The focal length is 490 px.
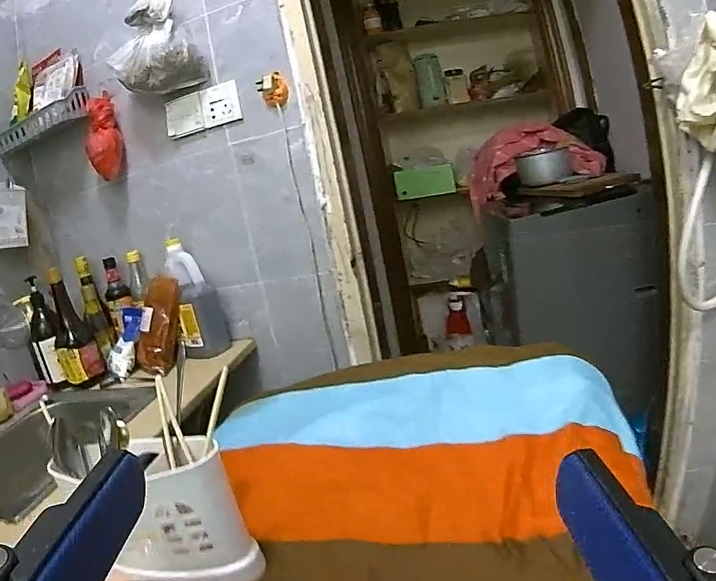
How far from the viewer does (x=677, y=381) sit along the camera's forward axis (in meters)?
0.926

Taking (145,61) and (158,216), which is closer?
(145,61)

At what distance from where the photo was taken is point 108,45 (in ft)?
3.055

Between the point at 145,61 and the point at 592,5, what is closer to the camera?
the point at 145,61

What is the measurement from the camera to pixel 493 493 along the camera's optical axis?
42.8 centimetres

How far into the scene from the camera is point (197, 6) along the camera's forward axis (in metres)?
0.877

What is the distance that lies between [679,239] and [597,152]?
95.3 centimetres

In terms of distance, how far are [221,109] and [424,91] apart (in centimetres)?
137.0

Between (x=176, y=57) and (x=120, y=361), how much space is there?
2.070 feet

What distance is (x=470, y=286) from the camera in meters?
2.104

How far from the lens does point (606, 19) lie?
4.301 ft

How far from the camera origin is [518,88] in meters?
1.984

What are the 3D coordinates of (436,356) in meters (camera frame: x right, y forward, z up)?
(0.116, 0.713, -0.096)

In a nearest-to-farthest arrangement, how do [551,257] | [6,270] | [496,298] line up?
1. [6,270]
2. [551,257]
3. [496,298]

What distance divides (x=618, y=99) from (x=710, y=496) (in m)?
1.286

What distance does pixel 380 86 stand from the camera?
207.3cm

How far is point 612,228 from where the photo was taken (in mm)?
1206

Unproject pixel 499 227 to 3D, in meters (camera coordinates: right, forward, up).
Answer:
(0.412, 1.390, 0.185)

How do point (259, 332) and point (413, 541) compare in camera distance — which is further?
point (259, 332)

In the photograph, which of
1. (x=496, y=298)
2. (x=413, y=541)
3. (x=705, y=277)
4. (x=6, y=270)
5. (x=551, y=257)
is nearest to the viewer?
(x=413, y=541)

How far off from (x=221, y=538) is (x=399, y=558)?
15.0cm

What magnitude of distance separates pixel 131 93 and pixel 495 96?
156.9cm

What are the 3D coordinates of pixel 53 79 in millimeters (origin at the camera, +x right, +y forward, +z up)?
(-689, 892, 494)
